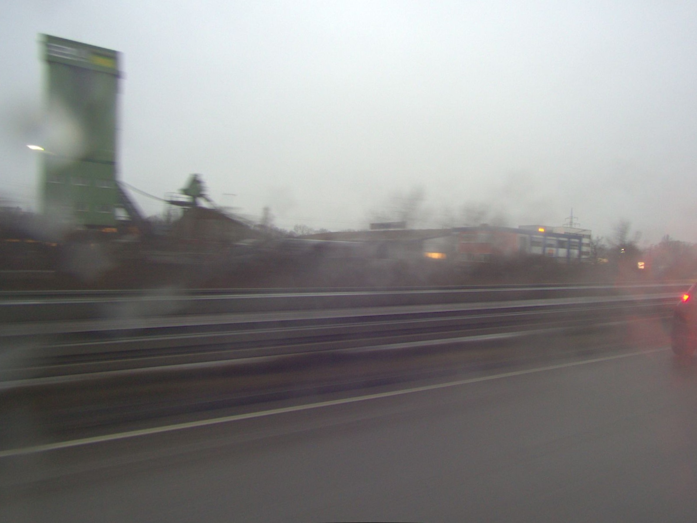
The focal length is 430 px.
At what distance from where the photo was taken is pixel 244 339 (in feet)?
17.7

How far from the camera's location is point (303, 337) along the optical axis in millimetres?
5784

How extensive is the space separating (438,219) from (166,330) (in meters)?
30.2

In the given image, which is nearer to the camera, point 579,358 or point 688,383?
point 688,383

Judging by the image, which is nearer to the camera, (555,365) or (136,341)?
(136,341)

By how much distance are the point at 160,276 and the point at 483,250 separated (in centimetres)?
2393

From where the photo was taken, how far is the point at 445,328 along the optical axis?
6888mm

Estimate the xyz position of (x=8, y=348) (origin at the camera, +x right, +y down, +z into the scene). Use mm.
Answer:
(-3609, 892, 4795)

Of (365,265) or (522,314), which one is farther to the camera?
(365,265)

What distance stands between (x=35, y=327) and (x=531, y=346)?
7303 millimetres

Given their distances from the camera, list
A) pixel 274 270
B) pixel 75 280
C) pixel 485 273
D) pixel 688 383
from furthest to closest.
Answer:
pixel 485 273 > pixel 274 270 > pixel 75 280 > pixel 688 383

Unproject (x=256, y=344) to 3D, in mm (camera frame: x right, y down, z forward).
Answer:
(-1154, 1012, 5513)

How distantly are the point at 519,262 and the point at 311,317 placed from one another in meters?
33.5

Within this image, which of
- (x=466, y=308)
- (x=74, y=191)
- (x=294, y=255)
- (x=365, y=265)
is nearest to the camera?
(x=466, y=308)

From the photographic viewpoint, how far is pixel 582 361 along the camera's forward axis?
21.2 ft

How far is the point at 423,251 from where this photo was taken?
105 feet

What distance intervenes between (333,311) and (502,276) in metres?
24.8

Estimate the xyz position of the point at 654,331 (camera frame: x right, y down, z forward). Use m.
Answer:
(3.80, 0.83, 5.09)

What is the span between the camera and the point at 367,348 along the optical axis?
6.90 m

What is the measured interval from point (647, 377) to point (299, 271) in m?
17.3

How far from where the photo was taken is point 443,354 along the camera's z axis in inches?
264

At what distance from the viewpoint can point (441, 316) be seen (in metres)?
7.24

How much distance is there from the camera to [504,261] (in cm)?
3508
